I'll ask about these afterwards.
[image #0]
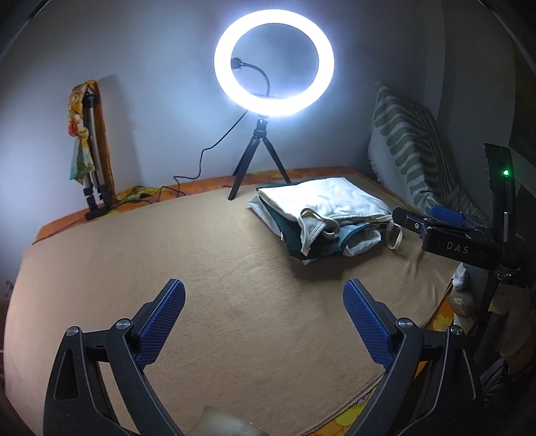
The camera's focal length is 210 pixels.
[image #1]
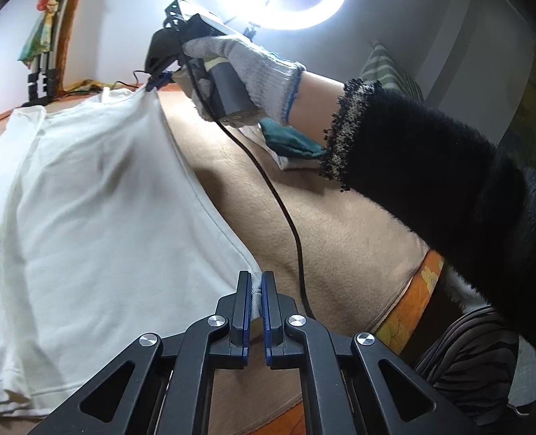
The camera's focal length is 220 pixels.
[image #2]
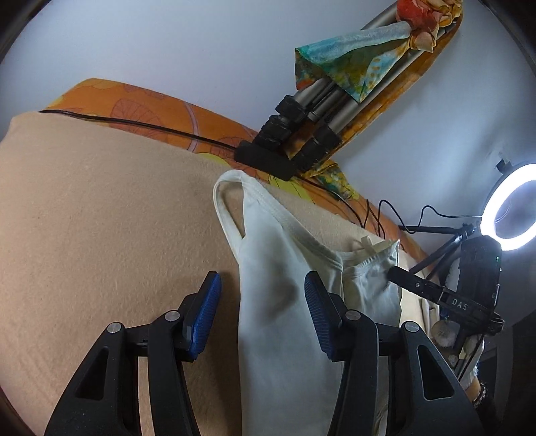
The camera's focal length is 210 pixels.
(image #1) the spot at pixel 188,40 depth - 16.3 centimetres
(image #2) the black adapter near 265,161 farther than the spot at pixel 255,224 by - 6.6 centimetres
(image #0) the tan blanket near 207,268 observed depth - 32.3 centimetres
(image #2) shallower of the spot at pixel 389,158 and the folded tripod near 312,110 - the folded tripod near 312,110
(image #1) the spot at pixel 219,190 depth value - 22.2 centimetres
